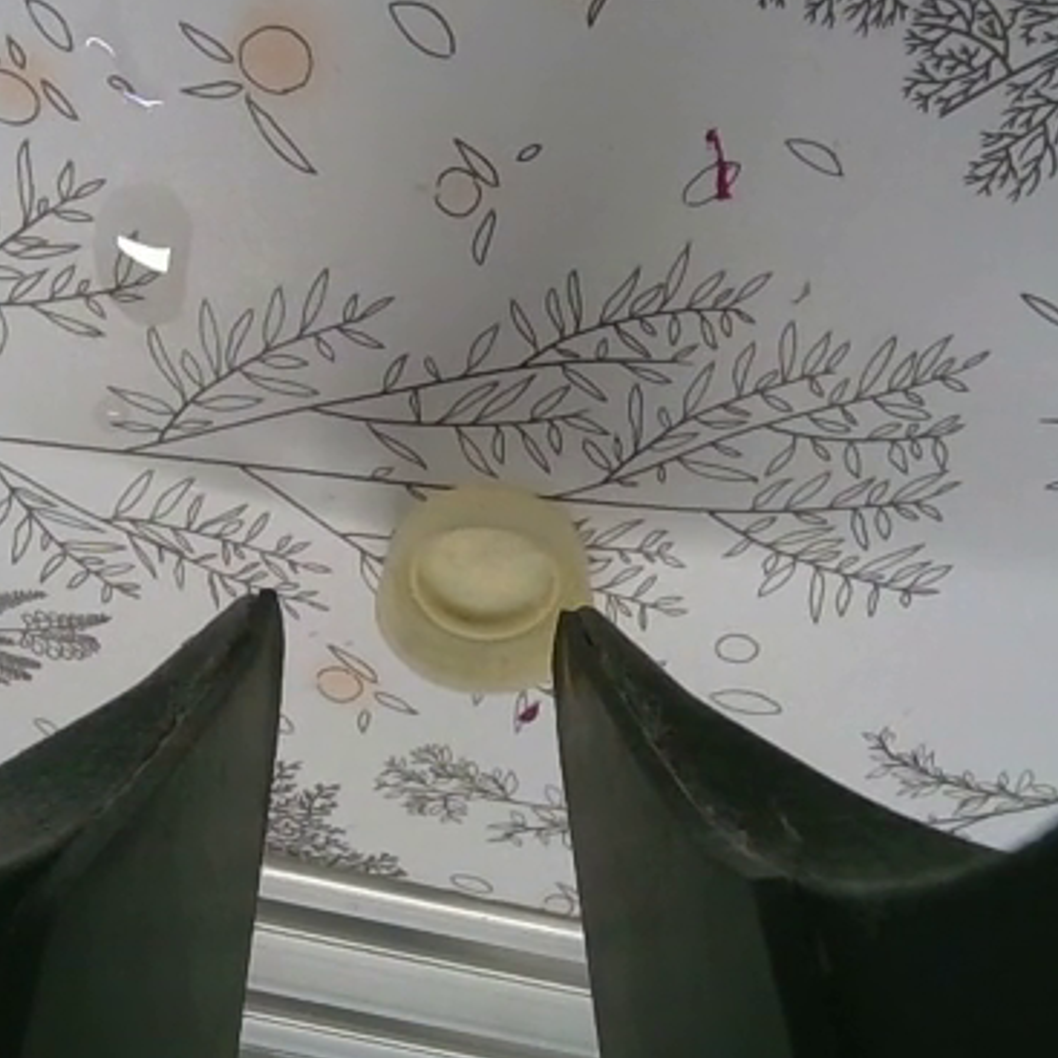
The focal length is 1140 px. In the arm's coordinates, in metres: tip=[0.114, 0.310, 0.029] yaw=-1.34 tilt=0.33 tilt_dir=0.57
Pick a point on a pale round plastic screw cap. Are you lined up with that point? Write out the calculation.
Pale round plastic screw cap: pixel (485, 563)
Spot straight below the gripper: (431, 549)
Gap right in the image ~ 0.008 m
Gap up in the image ~ -0.002 m
Image right, in the arm's axes = (cos(yaw), sin(yaw)) = (cos(-1.34), sin(-1.34)) = (0.229, -0.973)
Image up, in the arm's axes = (-sin(yaw), cos(yaw)) = (0.973, 0.229)
Move = gap right * image right + gap up * image up = 0.008 * (0.229, -0.973) + (-0.002) * (0.973, 0.229) = (0.000, -0.008) m
Goal = tip + move = (0.114, 0.310) + (0.000, -0.008) = (0.114, 0.302) m
Length of the move = sqrt(0.000**2 + (-0.008)**2) = 0.008 m
Lined up (within 0.02 m)? 0.008 < 0.02, so yes
